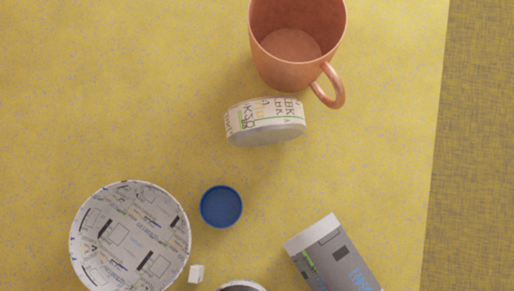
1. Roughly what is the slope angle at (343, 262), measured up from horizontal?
17 deg
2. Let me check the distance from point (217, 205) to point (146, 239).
8.6 centimeters
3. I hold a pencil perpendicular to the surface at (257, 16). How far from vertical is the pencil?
87 deg
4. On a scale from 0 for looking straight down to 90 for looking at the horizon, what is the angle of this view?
11 deg
